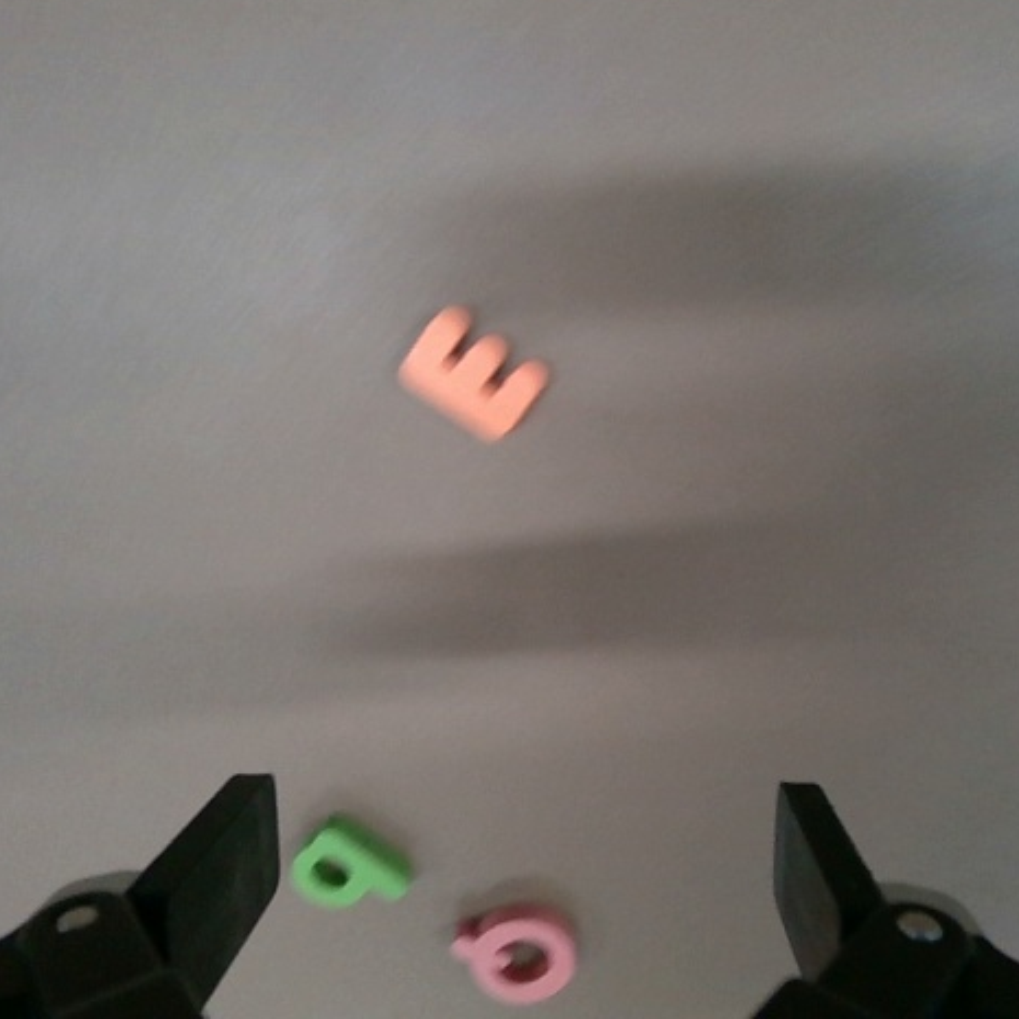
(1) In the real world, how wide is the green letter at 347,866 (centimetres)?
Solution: around 3.4cm
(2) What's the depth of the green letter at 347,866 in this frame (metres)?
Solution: around 0.261m
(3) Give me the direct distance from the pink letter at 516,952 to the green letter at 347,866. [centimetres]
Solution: around 6.1cm
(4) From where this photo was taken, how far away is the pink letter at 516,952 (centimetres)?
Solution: around 27.0cm
